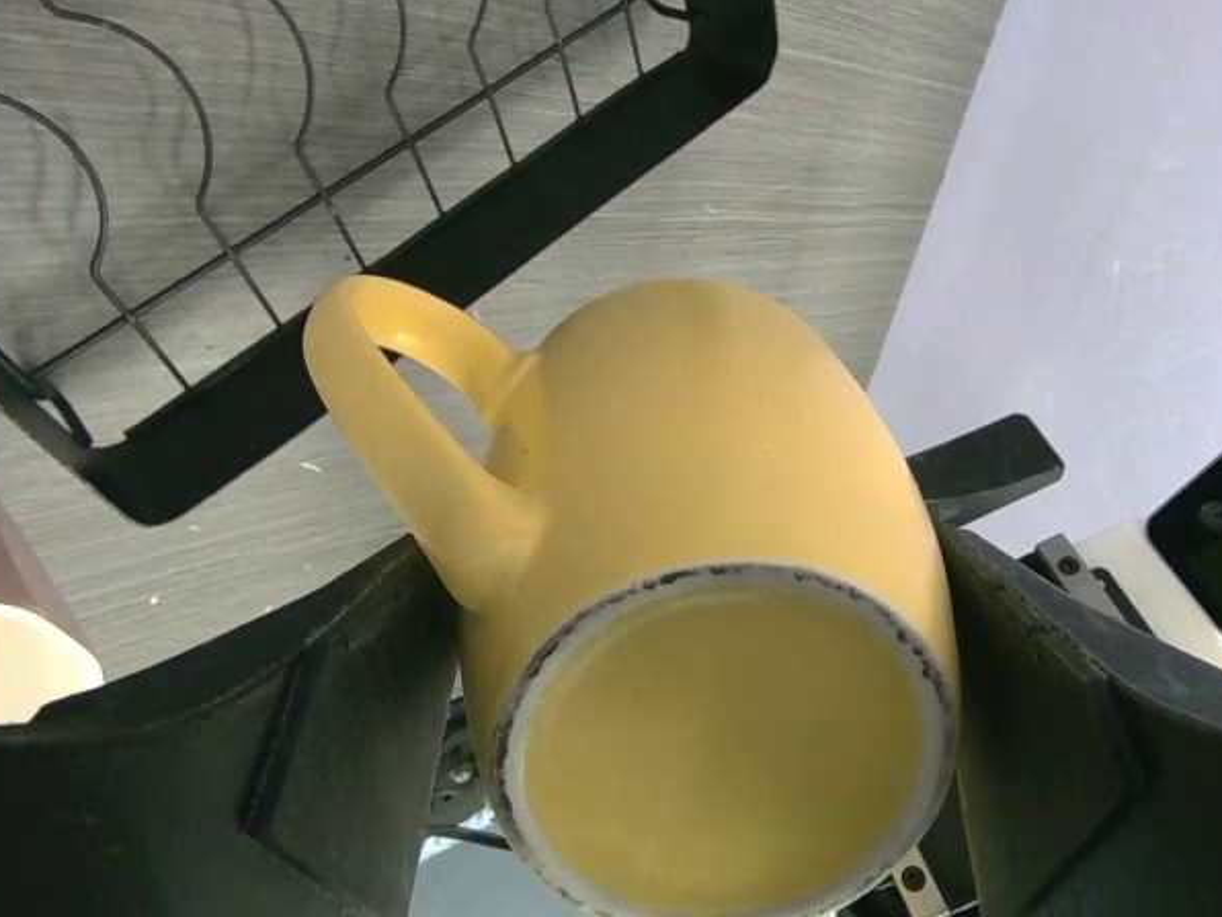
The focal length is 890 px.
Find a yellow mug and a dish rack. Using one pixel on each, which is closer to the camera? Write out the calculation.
Yellow mug: at (681, 548), depth ≈ 9.6 cm
Dish rack: at (519, 64), depth ≈ 35.2 cm
Comparison: 9.6 < 35.2
Closer to the camera: yellow mug
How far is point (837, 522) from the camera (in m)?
0.103
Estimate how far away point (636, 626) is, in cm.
9.7
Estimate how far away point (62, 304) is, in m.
0.275
